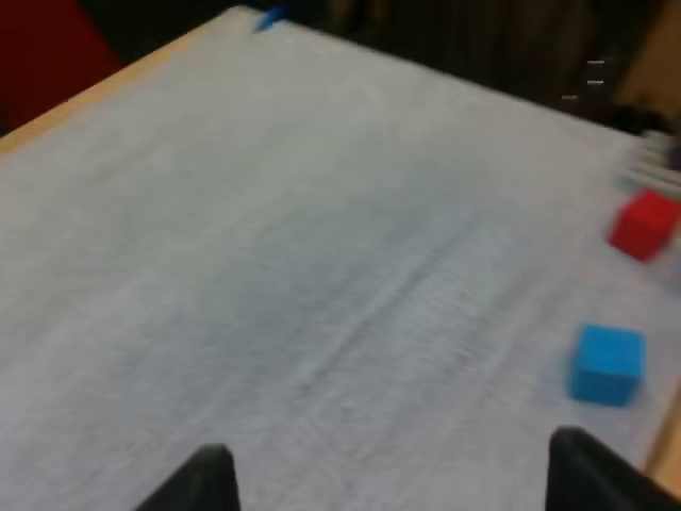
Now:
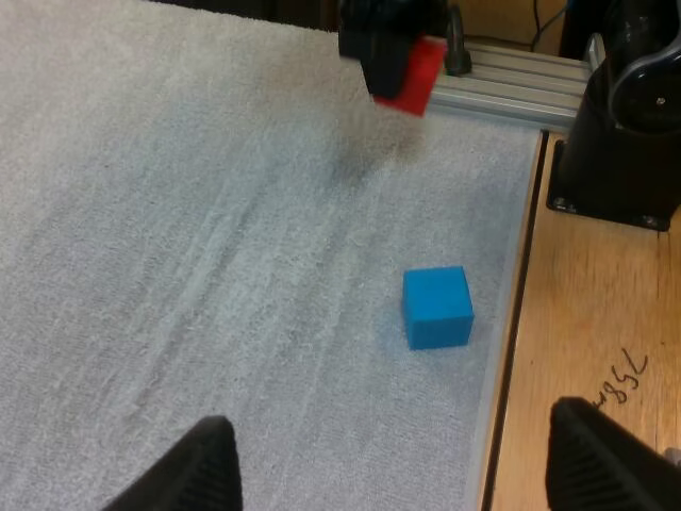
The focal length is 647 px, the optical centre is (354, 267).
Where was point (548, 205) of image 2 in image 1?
out of view
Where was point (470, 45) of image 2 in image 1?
out of view
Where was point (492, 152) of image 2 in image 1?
out of view
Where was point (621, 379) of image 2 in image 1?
out of view
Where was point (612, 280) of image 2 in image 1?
out of view
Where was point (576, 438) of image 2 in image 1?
on the gripper
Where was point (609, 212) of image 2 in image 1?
out of view
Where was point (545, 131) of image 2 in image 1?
out of view
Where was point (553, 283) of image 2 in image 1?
out of view
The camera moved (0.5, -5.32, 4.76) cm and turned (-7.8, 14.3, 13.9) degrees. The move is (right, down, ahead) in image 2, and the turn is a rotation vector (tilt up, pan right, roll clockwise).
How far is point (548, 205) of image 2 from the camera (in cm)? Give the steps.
Match in image 1: out of view, so can't triangulate
Estimated depth: about 52.2 cm
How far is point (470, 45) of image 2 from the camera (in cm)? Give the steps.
Match in image 1: out of view, so can't triangulate
Estimated depth: about 62.0 cm
